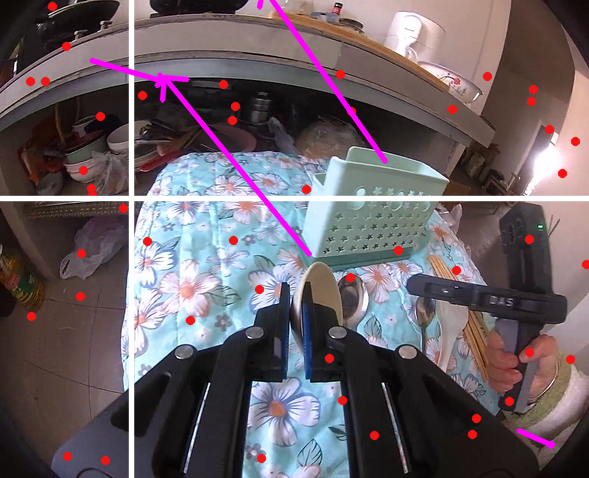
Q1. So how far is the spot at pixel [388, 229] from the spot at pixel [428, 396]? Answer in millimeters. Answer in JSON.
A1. {"answer_mm": 257}

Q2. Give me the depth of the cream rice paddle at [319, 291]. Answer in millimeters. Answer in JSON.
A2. {"answer_mm": 133}

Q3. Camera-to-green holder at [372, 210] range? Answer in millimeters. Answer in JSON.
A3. {"answer_mm": 248}

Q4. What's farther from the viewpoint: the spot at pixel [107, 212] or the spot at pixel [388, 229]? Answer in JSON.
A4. {"answer": "spot at pixel [107, 212]"}

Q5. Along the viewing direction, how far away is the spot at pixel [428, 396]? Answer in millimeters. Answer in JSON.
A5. {"answer_mm": 44}

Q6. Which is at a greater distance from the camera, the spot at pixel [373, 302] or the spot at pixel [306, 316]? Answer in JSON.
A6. {"answer": "spot at pixel [373, 302]"}

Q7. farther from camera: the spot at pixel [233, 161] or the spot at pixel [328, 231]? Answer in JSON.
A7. {"answer": "spot at pixel [233, 161]"}

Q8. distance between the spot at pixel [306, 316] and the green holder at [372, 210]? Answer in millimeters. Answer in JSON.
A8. {"answer_mm": 188}

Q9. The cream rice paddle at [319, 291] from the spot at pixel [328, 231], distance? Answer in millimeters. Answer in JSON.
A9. {"answer_mm": 124}

